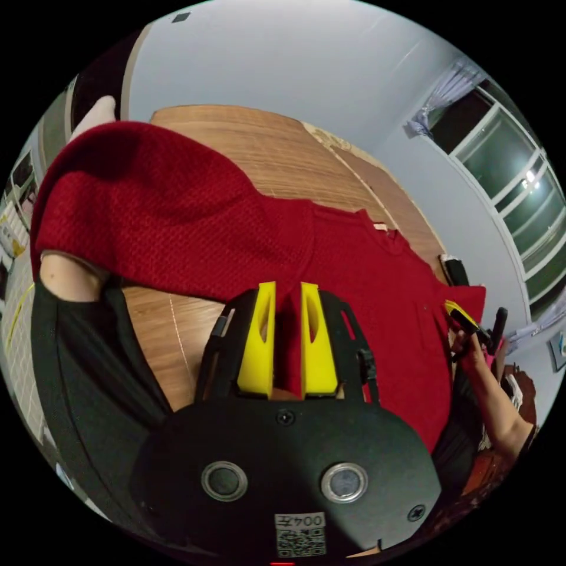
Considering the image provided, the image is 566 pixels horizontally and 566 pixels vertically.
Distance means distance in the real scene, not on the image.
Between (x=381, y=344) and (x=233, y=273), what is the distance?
280mm

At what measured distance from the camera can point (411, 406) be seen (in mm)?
241

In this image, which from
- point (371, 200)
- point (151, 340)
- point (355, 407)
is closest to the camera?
point (355, 407)

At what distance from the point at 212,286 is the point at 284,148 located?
0.545 meters

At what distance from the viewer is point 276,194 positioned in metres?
0.311

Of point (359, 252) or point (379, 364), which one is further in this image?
point (359, 252)

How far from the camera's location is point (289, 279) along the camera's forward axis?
23.6cm

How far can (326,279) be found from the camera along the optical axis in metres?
0.265

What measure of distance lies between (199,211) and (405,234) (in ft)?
2.279

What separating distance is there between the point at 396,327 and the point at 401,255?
0.242 metres

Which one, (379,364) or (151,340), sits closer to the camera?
(151,340)

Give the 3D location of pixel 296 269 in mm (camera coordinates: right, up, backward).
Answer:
(16, 30, -247)

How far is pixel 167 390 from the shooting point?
13.6cm

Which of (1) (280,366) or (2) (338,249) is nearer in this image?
(1) (280,366)

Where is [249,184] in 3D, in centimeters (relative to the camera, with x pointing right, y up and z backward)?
(-5.3, 15.3, -21.0)

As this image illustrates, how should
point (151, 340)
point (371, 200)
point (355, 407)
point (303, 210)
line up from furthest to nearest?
point (371, 200) → point (303, 210) → point (151, 340) → point (355, 407)

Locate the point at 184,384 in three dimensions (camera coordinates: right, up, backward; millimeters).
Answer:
(-113, -107, -146)

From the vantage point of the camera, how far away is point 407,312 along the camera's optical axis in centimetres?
33.1

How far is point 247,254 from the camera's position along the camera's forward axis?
0.221 metres

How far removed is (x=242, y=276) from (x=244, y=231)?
6.2 centimetres

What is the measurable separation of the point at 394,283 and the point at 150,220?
477 mm

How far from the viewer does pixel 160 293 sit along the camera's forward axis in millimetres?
170

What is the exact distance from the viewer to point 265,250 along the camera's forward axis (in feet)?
0.752
